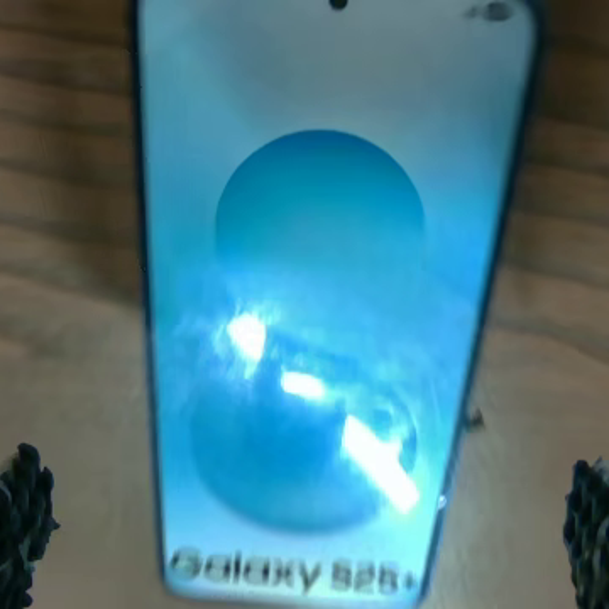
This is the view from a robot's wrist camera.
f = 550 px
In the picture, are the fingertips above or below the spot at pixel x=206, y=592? above
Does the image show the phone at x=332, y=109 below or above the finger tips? above
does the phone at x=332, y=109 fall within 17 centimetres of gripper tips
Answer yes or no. yes
